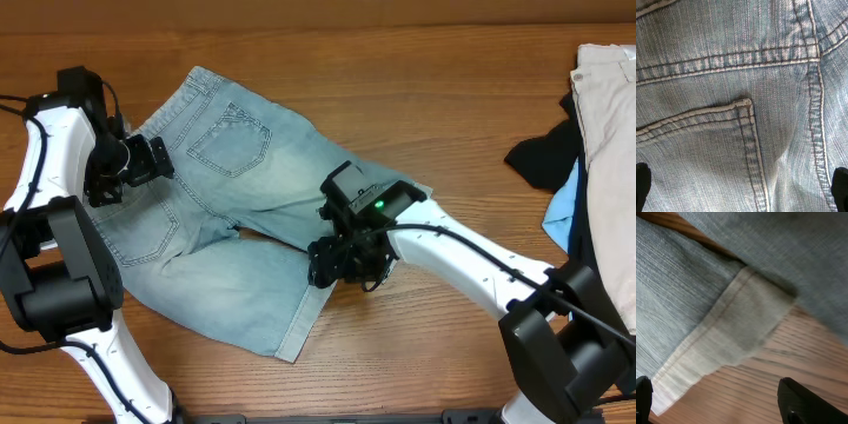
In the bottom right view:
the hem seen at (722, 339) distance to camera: 14.6 centimeters.
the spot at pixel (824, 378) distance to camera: 13.7 centimeters.
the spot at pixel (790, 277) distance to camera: 11.3 centimeters.
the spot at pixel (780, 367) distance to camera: 14.3 centimeters.
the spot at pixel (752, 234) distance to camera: 10.8 centimeters.
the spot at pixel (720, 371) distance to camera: 16.3 centimeters.
